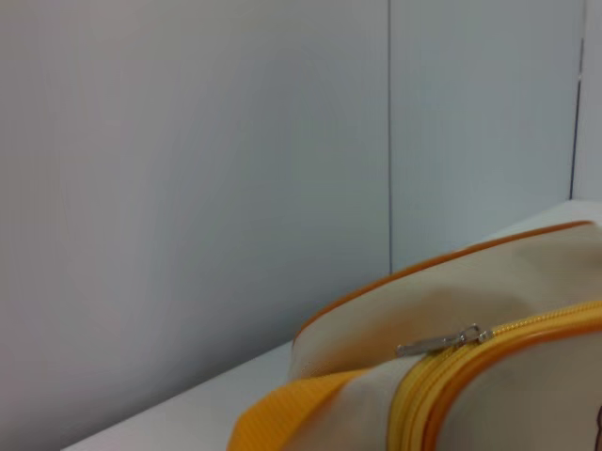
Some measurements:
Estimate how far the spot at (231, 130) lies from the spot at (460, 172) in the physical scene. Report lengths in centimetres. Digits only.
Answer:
27.4
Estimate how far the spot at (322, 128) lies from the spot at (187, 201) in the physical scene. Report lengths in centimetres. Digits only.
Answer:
12.5
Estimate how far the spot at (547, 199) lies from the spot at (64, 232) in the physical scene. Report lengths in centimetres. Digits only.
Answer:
56.2
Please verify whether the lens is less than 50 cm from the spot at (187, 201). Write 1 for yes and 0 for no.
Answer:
1
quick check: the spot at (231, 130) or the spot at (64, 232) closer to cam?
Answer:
spot at (64, 232)
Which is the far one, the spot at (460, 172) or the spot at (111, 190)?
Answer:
spot at (460, 172)
